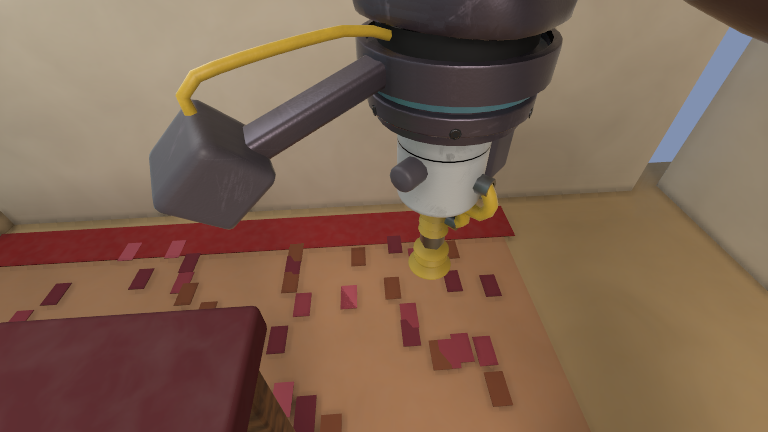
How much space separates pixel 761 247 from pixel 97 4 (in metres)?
2.469

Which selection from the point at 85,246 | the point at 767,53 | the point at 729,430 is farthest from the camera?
the point at 85,246

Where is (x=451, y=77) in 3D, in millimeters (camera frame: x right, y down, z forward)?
(19, -39, 97)

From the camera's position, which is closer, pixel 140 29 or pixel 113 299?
pixel 140 29

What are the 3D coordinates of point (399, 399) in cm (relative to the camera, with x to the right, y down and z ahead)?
(4.7, 55.2, 104.3)

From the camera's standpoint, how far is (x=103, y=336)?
43.1 cm

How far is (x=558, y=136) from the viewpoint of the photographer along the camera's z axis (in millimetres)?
1515

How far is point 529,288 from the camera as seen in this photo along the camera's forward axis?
4.378 ft

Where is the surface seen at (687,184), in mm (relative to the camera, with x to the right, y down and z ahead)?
(1414, -147, 1615)

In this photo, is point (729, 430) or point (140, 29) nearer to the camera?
point (729, 430)

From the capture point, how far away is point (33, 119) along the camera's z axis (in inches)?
51.37

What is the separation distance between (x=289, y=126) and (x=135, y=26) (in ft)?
4.643

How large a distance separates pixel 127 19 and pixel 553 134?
1.630m

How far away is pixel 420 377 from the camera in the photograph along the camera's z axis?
1090mm

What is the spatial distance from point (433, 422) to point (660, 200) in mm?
1558

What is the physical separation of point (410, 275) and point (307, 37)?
1328mm

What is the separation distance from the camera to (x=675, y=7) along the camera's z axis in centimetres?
119.6

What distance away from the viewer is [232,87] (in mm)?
1276

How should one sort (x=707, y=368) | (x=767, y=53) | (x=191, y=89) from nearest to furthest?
1. (x=191, y=89)
2. (x=707, y=368)
3. (x=767, y=53)

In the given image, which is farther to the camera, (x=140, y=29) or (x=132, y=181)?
(x=132, y=181)

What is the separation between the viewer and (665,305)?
127.2 cm

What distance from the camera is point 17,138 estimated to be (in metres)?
1.351

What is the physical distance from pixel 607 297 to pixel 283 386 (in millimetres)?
1191
